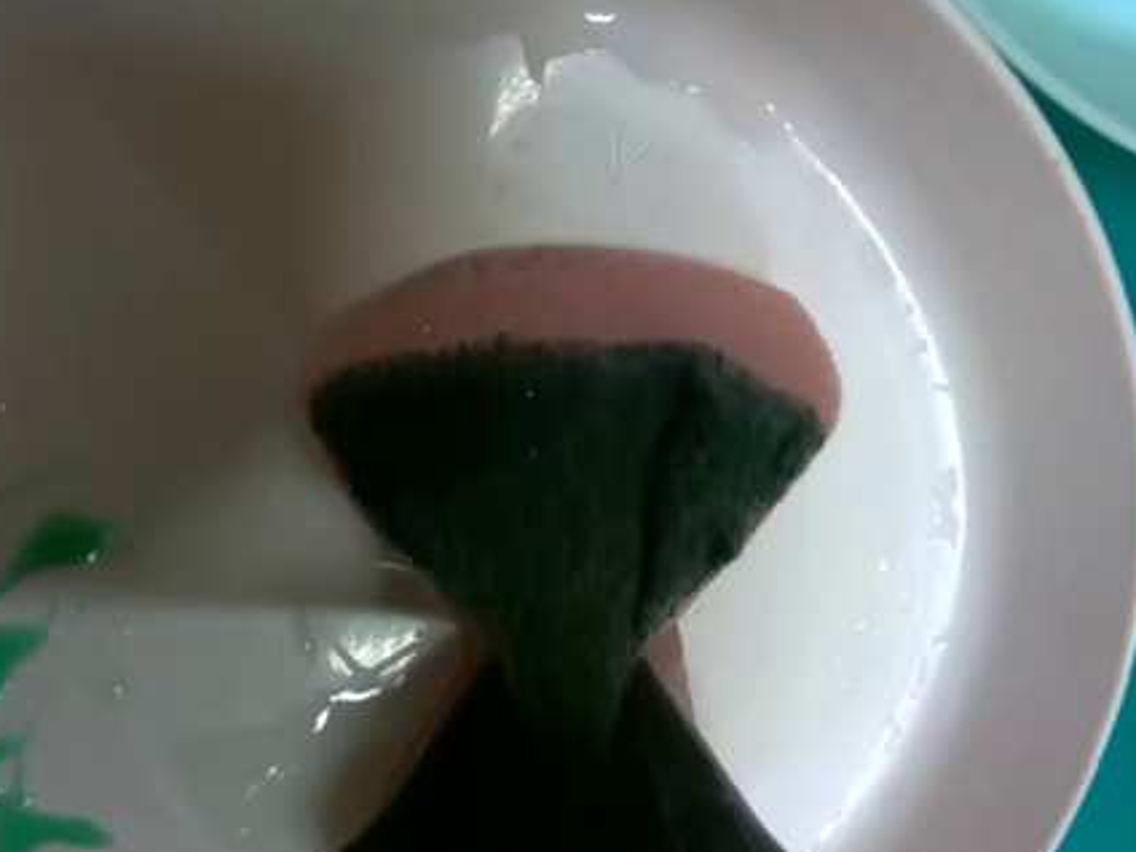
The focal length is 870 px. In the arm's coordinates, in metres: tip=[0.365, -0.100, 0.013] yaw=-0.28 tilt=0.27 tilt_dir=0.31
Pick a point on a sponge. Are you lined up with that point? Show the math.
Sponge: at (563, 497)
Spot straight below the gripper: (534, 630)
Offset right in the picture ~ -0.002 m
Offset up in the picture ~ 0.028 m
Picture right, in the arm's axes = (cos(yaw), sin(yaw)) = (cos(-0.28), sin(-0.28)) = (0.961, -0.276)
Picture up, in the arm's axes = (-sin(yaw), cos(yaw)) = (0.276, 0.961)
Move = offset right * picture right + offset up * picture up = -0.002 * (0.961, -0.276) + 0.028 * (0.276, 0.961) = (0.006, 0.027) m
New position = tip + move = (0.365, -0.100) + (0.006, 0.027) = (0.371, -0.073) m
Length of the move = sqrt(0.006**2 + 0.027**2) = 0.028 m
Lined up (within 0.02 m)? 0.028 >= 0.02, so no
